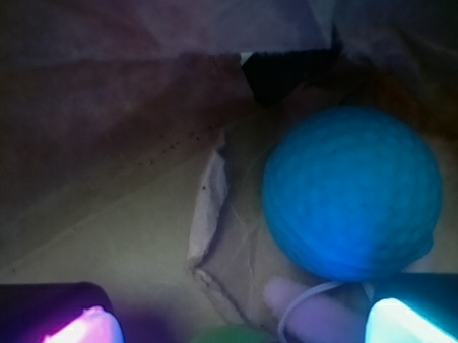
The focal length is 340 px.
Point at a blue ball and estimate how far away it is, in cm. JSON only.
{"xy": [351, 179], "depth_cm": 6.6}
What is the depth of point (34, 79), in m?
0.084
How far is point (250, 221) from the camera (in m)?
0.092
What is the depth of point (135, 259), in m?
0.094
